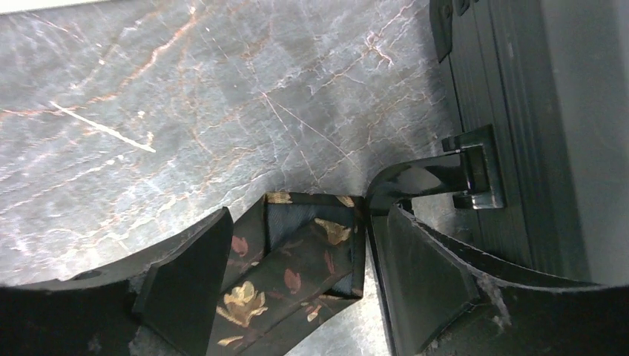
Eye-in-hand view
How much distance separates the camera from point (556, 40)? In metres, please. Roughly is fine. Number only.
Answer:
0.10
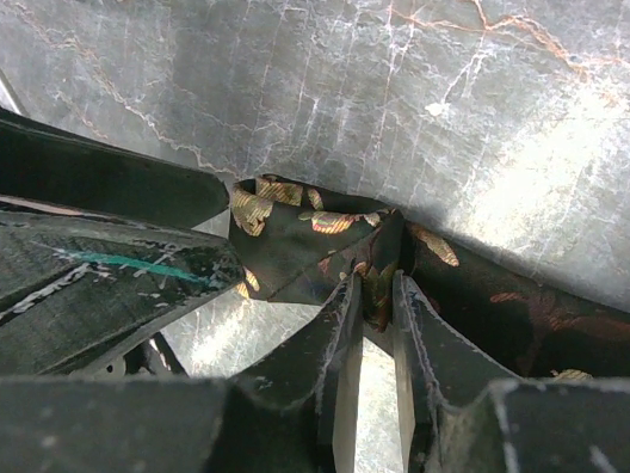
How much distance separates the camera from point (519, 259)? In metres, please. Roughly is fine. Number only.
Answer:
0.13
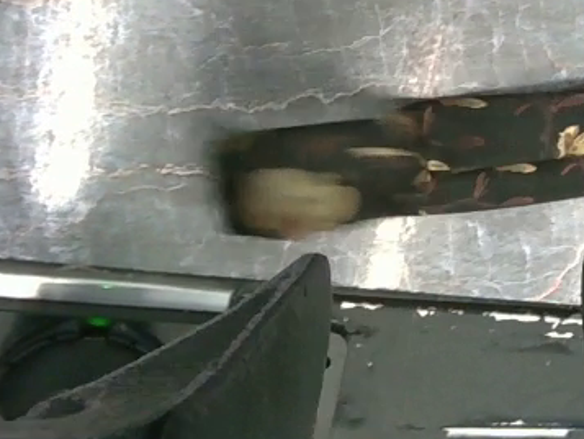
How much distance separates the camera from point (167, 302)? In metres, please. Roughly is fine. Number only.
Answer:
0.31
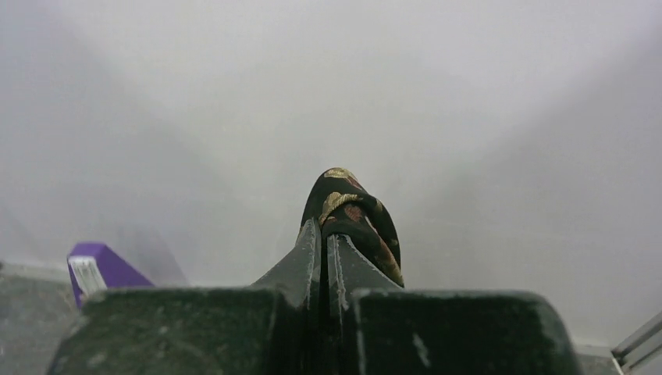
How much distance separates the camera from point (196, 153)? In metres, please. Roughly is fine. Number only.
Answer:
0.44
